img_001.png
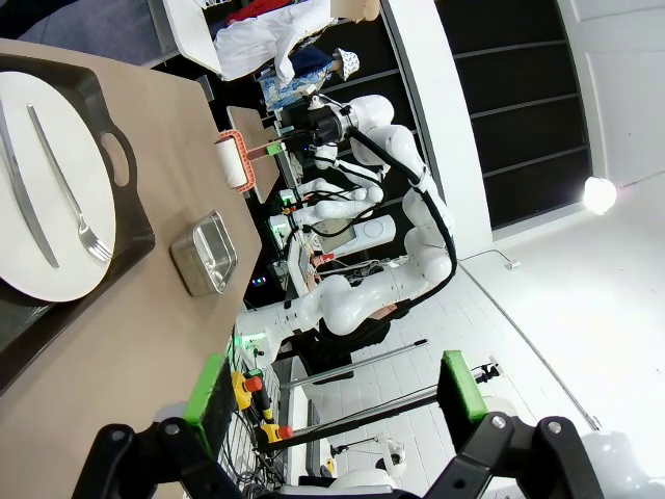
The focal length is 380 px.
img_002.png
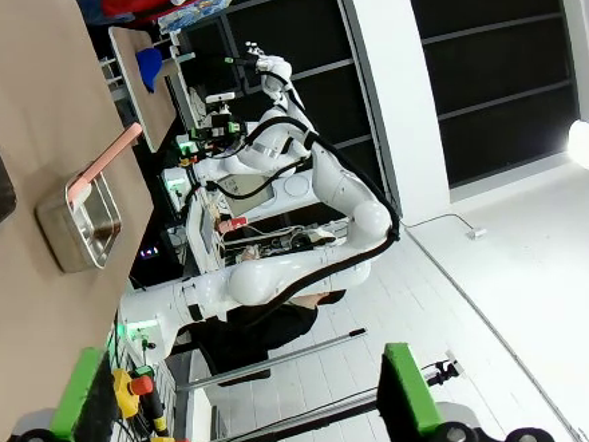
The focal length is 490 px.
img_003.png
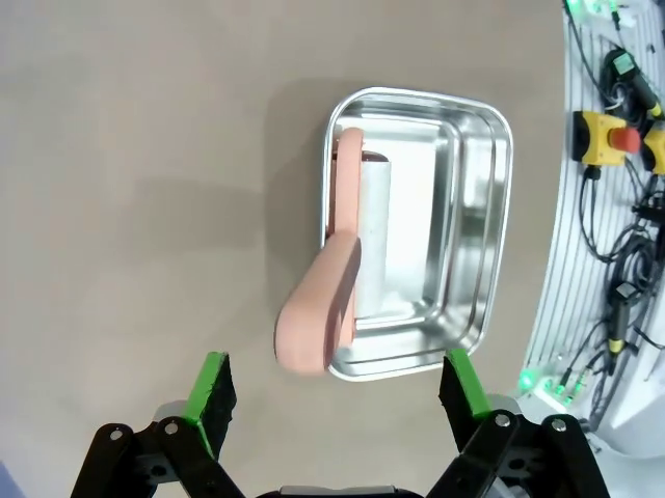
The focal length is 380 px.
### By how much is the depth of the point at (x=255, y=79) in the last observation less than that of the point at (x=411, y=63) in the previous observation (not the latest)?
4.42 m

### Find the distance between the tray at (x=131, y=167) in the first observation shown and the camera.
Approx. 0.48 m

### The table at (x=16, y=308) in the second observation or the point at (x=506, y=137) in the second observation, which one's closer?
The table at (x=16, y=308) in the second observation

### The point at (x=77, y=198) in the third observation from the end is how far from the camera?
Approx. 0.37 m

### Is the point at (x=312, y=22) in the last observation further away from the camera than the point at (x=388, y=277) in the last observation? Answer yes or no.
No

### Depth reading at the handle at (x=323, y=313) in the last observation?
Approx. 0.11 m

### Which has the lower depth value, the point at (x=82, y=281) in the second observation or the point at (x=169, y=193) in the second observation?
The point at (x=82, y=281) in the second observation

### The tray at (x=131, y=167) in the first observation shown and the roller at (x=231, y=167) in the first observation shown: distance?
Approx. 0.29 m

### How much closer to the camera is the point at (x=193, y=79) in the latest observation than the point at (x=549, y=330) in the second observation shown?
2.96 m

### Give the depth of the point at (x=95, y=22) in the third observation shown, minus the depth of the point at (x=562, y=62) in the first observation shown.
-4.09 m

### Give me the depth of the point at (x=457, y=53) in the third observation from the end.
Approx. 4.19 m

